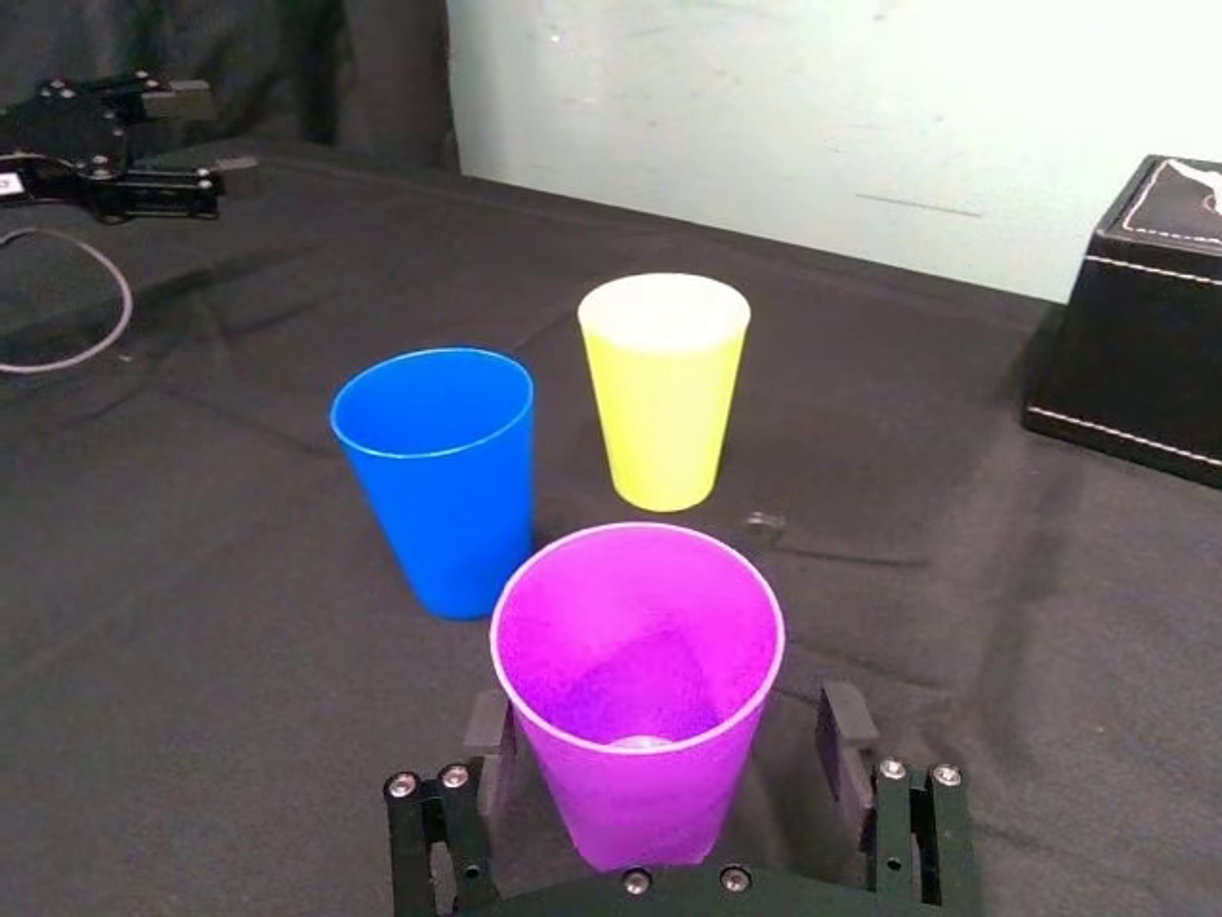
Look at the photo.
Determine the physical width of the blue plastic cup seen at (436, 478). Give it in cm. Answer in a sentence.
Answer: For the blue plastic cup seen at (436, 478), the width is 5.5 centimeters.
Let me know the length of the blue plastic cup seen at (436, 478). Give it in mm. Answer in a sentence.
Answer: The estimated length of the blue plastic cup seen at (436, 478) is 94 millimeters.
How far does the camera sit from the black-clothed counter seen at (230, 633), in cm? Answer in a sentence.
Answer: Looking through the camera, the black-clothed counter seen at (230, 633) is about 27.1 centimeters away.
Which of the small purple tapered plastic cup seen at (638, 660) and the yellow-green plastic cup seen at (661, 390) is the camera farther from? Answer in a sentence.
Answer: Of the pair the small purple tapered plastic cup seen at (638, 660) and the yellow-green plastic cup seen at (661, 390), the one farther out is the yellow-green plastic cup.
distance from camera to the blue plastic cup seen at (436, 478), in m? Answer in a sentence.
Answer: The blue plastic cup seen at (436, 478) appears at a camera distance of 0.219 meters.
